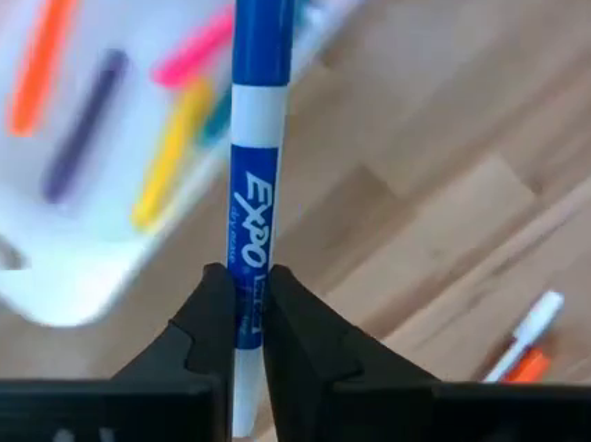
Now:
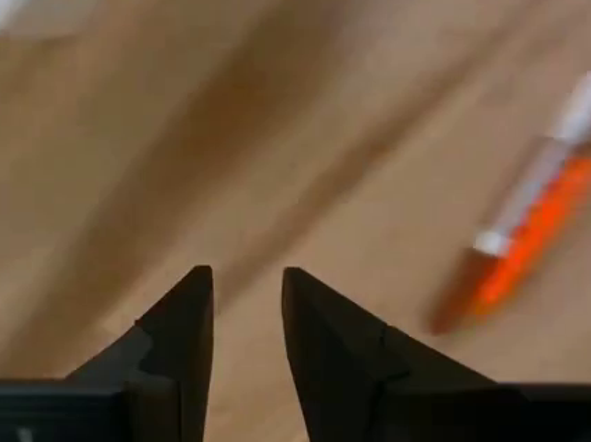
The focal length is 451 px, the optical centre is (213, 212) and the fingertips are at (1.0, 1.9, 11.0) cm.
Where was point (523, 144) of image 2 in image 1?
[497, 339]
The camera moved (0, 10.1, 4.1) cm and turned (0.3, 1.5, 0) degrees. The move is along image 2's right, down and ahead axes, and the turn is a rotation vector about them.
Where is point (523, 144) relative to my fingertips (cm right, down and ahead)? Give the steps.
Same point in image 1: (497, 339)
Lens distortion: small
Corrected for the turn = (497, 339) rotated by (-0.3, -1.5, 0) degrees = (481, 340)
Parallax in y = 340 - 144 = 196 px
Pixels from centre = 340 - 212 = 128 px
Depth = (focal length * move down - pixels from centre * move ahead) / parallax = (451 * 10.1 - 128 * 4.1) / 196 = (4555.1 - 524.8) / 196 = 4030.3 / 196 = 20.6 cm
Right of the camera ~ 14.4 cm
Down from the camera ~ -3.2 cm
From the fingertips = (right, down, depth) - fingertips = (14.4, -3.2, 20.6) - (1.0, 1.9, 11.0) = (13.4, -5.1, 9.6) cm
Between the fingers? no
